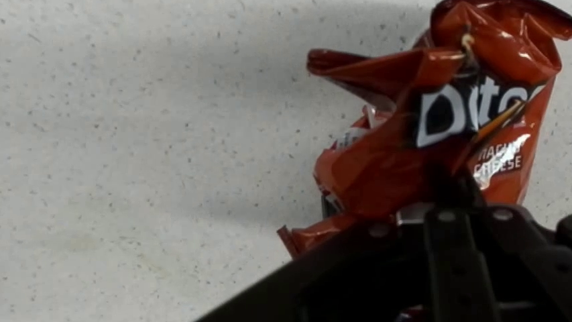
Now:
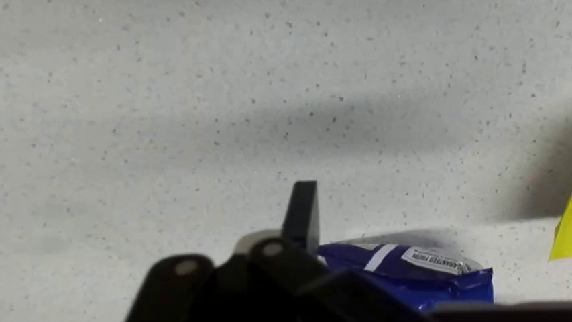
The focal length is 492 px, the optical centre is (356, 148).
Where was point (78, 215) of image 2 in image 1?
[117, 212]
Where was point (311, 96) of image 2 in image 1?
hidden
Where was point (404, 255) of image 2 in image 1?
hidden
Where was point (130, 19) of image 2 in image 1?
[238, 8]
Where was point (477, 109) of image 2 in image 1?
out of view
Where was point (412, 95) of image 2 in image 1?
hidden
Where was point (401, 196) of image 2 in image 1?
hidden
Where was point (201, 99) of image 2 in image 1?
[288, 105]
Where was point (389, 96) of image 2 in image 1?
hidden
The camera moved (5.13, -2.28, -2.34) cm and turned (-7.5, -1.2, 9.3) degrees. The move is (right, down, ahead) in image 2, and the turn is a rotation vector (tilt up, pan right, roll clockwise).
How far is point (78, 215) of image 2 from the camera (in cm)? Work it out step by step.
In image 1: (117, 212)
Lens distortion: small
Corrected for the turn = (117, 212) rotated by (7.5, 1.2, -9.3) degrees = (141, 183)
Disparity in x = 141 - 78 = 63 px
Pixels from centre = 141 - 356 = -215 px
Depth = (focal length * move right - pixels from centre * move ahead) / disparity = (492 * 5.13 - (-215) * (-2.34)) / 63 = (2523.96 - 503.1) / 63 = 2020.86 / 63 = 32.1 cm
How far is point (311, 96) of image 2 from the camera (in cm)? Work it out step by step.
In image 1: hidden, so can't triangulate
Depth ~ 27.8 cm
